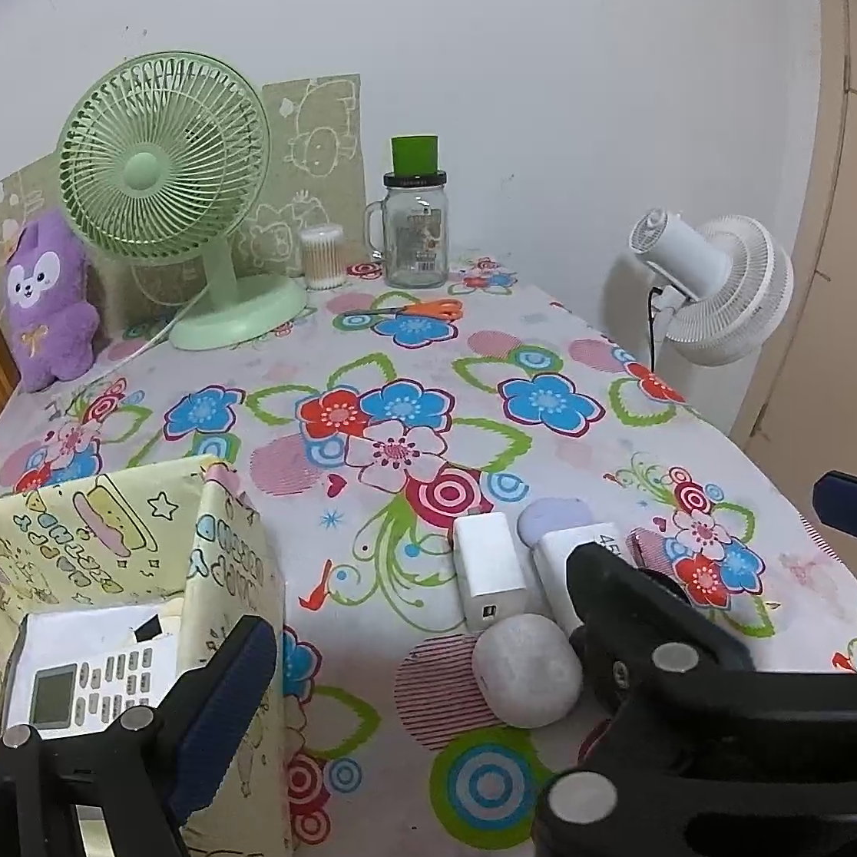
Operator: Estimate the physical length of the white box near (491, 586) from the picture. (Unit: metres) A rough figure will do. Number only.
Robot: 0.05
